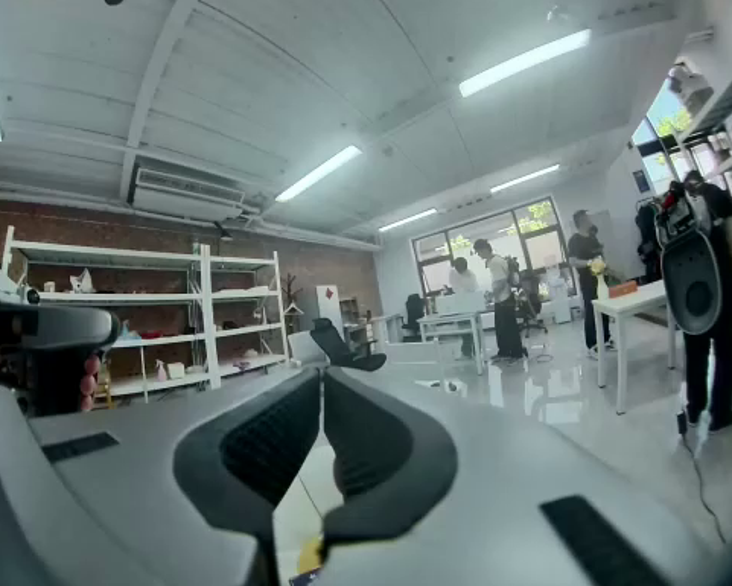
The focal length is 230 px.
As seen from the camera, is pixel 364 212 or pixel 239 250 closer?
pixel 239 250

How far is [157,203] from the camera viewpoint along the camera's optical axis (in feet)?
5.900

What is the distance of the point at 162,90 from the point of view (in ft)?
2.815

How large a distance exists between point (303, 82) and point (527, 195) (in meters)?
5.034

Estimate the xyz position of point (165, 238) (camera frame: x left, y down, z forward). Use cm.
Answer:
(247.5, -61.5, 212.5)

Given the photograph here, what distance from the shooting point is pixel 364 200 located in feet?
12.208

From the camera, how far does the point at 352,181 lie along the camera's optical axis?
303.7 cm

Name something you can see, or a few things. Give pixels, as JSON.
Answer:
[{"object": "book", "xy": [306, 585]}]

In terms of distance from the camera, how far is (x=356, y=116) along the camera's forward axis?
5.833 ft

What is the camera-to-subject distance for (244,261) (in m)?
2.476

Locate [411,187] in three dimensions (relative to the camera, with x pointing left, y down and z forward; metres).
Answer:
(-0.802, -1.716, 3.576)

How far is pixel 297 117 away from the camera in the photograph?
1630mm

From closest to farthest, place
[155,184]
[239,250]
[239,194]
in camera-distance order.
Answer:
[155,184] < [239,194] < [239,250]

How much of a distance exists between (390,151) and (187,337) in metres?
3.054

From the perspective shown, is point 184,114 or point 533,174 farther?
point 533,174

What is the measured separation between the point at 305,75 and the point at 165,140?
1.459m

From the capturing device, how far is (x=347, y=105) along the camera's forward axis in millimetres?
1625

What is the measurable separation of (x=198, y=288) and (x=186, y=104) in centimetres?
204.1
